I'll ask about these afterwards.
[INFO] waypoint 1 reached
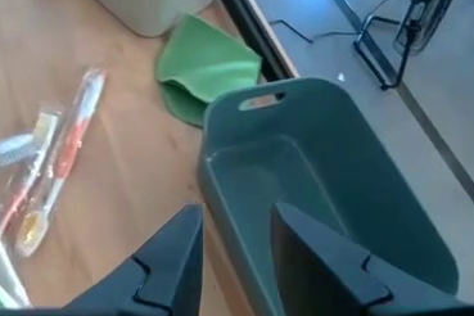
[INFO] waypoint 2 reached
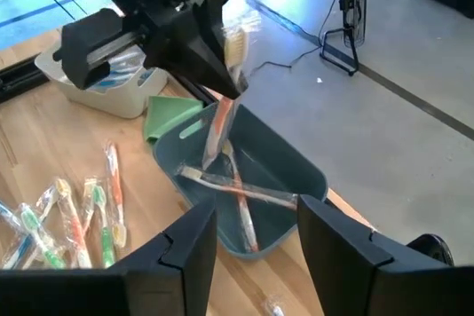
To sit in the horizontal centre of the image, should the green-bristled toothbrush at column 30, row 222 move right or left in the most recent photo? right
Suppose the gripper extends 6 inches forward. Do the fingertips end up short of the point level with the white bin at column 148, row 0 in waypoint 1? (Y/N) Y
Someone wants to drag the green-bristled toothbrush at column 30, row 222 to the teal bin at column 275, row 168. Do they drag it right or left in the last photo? right
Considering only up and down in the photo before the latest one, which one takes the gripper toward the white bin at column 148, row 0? up
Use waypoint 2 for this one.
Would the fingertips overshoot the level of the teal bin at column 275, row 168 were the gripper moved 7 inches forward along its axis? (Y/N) N
